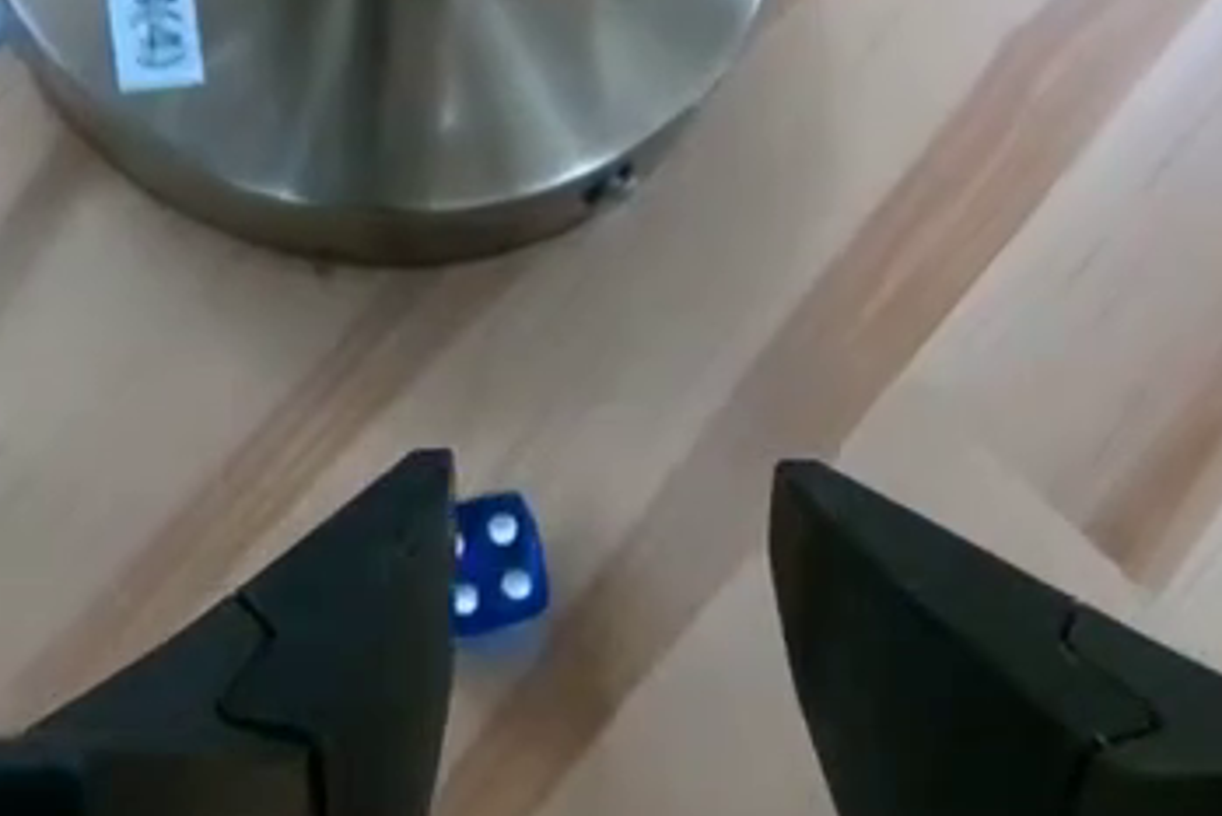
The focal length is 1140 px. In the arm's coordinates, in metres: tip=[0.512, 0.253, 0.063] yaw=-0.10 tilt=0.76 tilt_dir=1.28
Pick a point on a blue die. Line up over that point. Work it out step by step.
Blue die: pixel (498, 597)
Where the gripper would land: (563, 571)
Offset right in the image ≈ -0.009 m
Offset up in the image ≈ -0.005 m
Image right, in the arm's axes = (cos(yaw), sin(yaw)) = (cos(-0.10), sin(-0.10)) = (0.995, -0.100)
Image up, in the arm's axes = (-sin(yaw), cos(yaw)) = (0.100, 0.995)
Move = offset right × image right + offset up × image up = -0.009 × (0.995, -0.100) + (-0.005) × (0.100, 0.995) = (-0.009, -0.004) m
New position = tip + move = (0.512, 0.253) + (-0.009, -0.004) = (0.503, 0.249) m
Length of the move = √((-0.009)² + (-0.004)²) = 0.010 m
Lined up before the move (within 0.02 m)? 0.010 < 0.02, so yes
